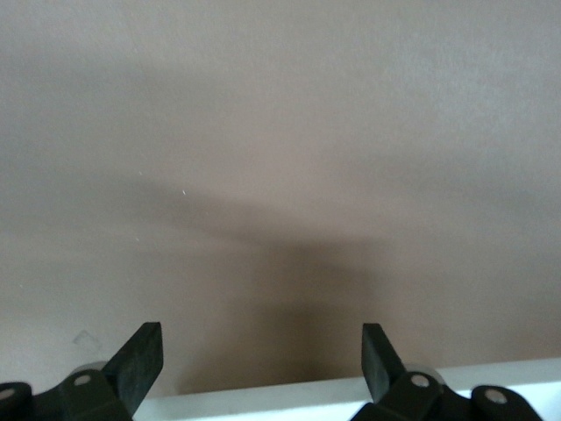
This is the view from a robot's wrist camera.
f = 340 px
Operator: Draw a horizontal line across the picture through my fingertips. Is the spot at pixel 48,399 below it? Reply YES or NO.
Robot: YES
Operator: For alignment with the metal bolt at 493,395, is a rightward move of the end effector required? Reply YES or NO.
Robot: YES
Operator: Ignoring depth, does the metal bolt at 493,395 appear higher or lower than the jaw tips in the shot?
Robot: lower
